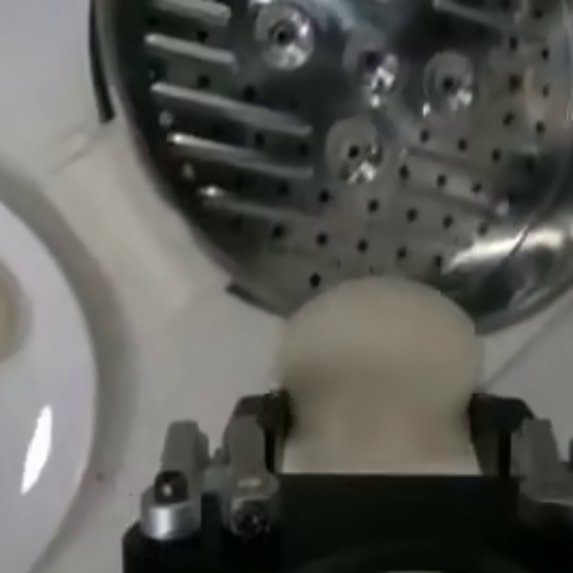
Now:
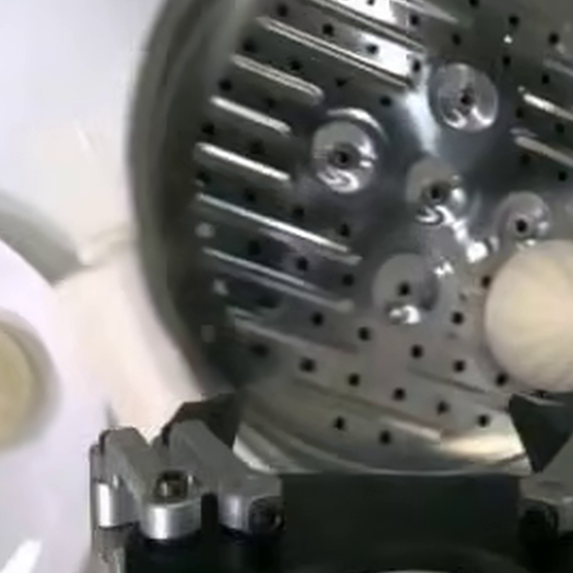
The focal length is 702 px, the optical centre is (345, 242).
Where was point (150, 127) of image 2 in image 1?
[114, 14]
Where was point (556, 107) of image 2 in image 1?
out of view
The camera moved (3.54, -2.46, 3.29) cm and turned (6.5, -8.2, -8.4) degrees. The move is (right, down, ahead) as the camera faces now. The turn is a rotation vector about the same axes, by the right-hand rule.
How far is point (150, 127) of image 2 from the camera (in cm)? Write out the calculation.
Same point in image 1: (114, 14)
Lens distortion: small
Without the rotation = (114, 14) rotated by (-6.5, 8.2, 8.4) degrees = (254, 83)
Shift in x = 254 − 150 = 104 px
Pixels from centre = 254 − 345 = -91 px
Depth = (focal length × move right − pixels from centre × move ahead) ÷ shift = (702 × 3.54 − (-91) × 3.29) ÷ 104 = (2485.08 − (-299.39)) ÷ 104 = 2784.47 ÷ 104 = 26.8 cm
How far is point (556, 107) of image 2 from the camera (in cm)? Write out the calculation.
Same point in image 1: out of view, so can't triangulate
Depth ≈ 38.0 cm
